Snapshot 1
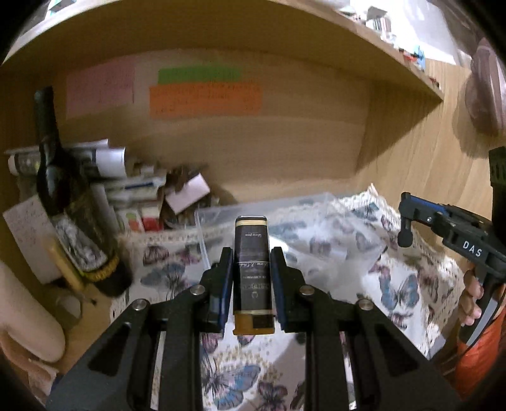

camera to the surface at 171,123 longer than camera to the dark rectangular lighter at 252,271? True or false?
true
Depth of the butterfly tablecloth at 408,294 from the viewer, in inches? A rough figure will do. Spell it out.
nine inches
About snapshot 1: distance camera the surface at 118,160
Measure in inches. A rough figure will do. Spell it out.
eight inches
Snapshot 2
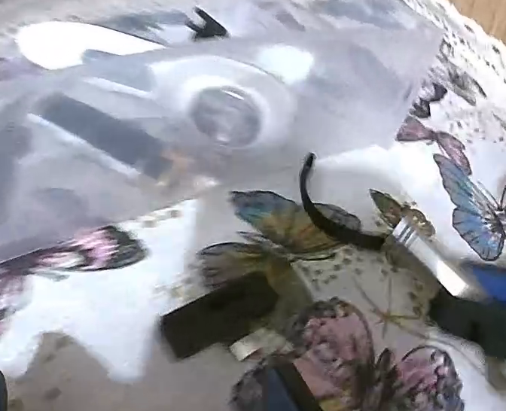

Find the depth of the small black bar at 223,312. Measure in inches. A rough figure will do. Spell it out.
six inches
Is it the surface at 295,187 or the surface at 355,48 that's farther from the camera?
the surface at 295,187
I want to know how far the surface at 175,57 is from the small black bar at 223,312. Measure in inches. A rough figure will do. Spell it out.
three inches
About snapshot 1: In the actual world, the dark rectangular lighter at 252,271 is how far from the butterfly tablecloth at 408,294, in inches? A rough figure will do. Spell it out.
thirteen inches
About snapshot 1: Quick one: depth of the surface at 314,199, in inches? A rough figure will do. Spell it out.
fourteen inches
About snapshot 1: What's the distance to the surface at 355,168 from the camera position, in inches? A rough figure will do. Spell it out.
twenty inches
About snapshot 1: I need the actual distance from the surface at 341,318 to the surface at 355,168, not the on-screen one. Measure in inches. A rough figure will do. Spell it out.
twenty-two inches
